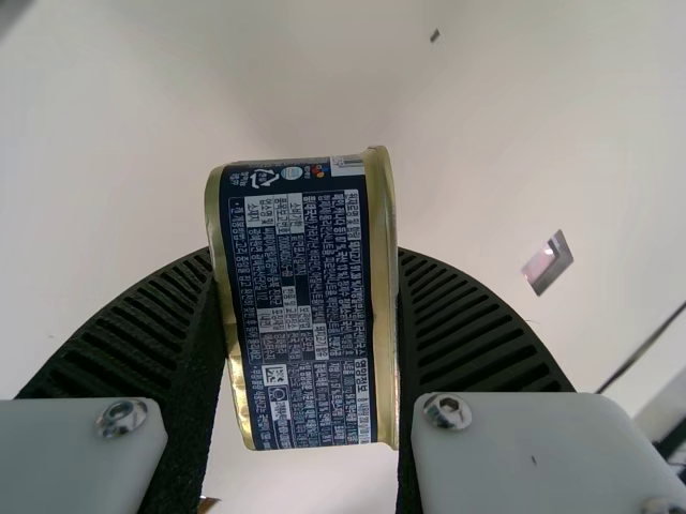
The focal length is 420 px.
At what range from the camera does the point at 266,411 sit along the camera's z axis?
0.122 m

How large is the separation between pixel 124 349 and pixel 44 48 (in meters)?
0.131

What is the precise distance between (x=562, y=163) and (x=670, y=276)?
15.14 inches

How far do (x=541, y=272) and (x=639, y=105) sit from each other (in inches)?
6.33

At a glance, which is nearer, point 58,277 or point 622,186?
point 58,277

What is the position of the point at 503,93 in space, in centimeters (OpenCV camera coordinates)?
(10.2, -10.0, 26.4)

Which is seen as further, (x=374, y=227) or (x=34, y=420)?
(x=374, y=227)

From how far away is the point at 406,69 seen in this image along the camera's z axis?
0.224 m

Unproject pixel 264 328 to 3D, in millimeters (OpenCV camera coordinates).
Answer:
(-22, 21, 115)

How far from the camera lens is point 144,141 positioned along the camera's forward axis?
0.596ft

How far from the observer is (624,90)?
31.9 cm

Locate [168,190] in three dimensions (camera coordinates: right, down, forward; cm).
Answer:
(-8.2, -2.9, 19.7)

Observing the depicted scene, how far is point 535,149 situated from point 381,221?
0.246 metres

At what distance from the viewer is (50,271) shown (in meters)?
0.190

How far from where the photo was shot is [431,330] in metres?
0.096

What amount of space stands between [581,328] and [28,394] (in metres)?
0.566

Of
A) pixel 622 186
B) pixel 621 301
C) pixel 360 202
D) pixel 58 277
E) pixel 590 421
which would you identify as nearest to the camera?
pixel 590 421

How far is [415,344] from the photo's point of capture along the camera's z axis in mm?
91

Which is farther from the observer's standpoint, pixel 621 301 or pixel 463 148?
pixel 621 301

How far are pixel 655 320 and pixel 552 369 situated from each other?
28.22 inches

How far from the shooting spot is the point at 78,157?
6.82 inches

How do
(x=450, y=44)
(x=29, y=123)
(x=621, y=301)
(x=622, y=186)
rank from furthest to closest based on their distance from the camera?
(x=621, y=301)
(x=622, y=186)
(x=450, y=44)
(x=29, y=123)

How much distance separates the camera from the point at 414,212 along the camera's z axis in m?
0.280
